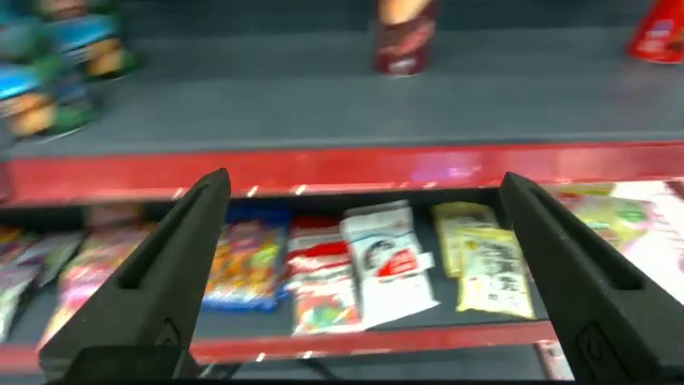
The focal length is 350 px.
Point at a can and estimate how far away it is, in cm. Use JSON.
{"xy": [407, 22], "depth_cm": 38.4}
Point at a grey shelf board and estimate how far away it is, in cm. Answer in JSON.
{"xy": [535, 85], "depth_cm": 41.6}
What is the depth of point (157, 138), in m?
0.34
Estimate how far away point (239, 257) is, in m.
0.70
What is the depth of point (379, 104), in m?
0.39
